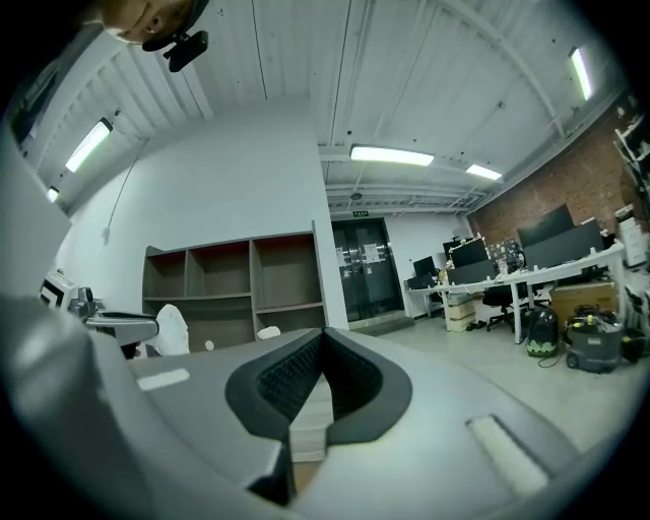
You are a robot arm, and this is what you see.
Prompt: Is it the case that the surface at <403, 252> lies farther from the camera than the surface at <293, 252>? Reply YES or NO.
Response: YES

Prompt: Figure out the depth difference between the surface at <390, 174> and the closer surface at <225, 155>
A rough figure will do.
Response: 5 ft

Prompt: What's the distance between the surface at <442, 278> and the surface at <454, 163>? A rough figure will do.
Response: 7 ft

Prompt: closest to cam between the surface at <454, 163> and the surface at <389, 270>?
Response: The surface at <454, 163>

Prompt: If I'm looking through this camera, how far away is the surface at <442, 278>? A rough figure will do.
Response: 7 ft

